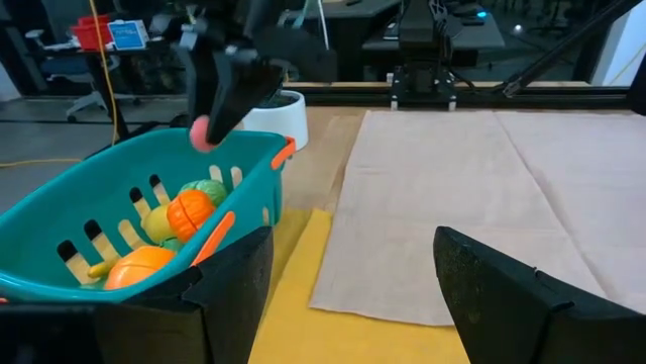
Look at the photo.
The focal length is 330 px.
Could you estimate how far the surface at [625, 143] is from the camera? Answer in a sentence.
It's about 0.459 meters away.
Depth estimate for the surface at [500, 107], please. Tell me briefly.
Looks like 0.595 meters.
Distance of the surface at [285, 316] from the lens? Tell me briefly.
0.254 meters or so.
